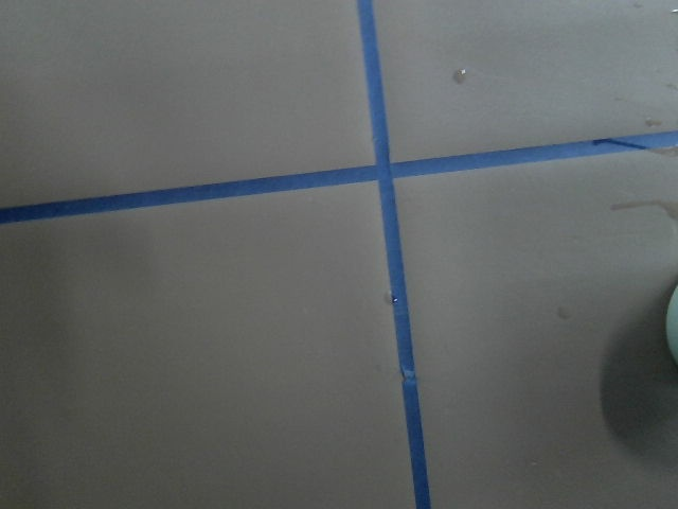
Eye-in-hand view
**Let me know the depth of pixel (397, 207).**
about 319 millimetres

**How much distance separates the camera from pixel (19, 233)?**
about 315 millimetres

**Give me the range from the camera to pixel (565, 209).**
about 322 millimetres

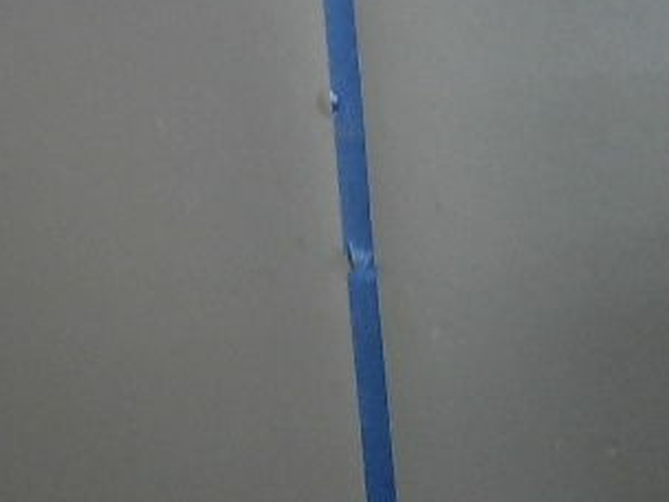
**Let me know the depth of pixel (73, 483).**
about 347 millimetres

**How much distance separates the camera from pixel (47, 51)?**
about 327 millimetres

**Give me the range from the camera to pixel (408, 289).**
about 343 millimetres

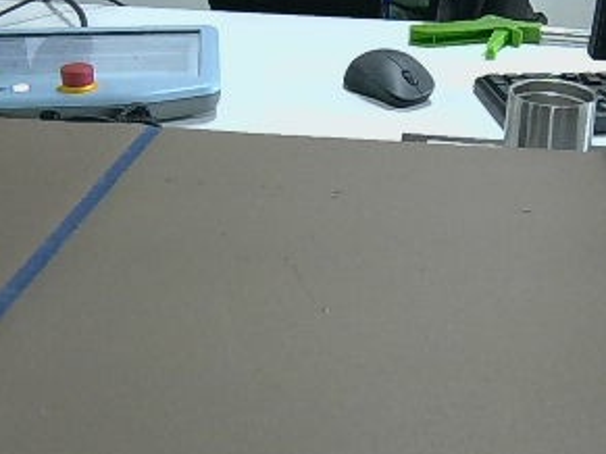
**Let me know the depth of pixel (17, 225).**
about 485 millimetres

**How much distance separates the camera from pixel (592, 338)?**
about 388 millimetres

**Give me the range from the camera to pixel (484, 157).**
about 561 millimetres

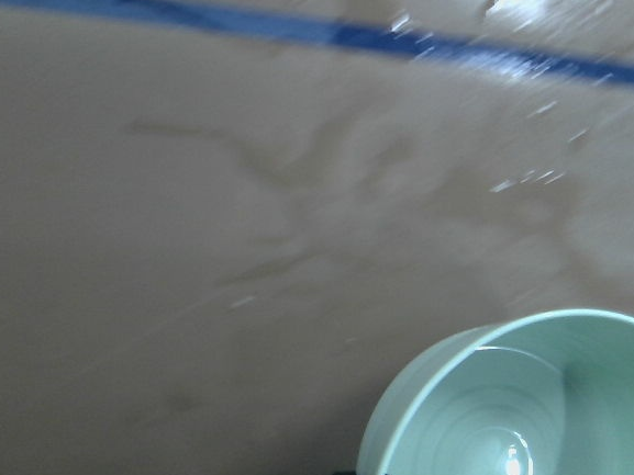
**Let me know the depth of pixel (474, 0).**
about 199 millimetres

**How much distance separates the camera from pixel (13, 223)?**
about 167 millimetres

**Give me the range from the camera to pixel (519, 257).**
about 201 millimetres

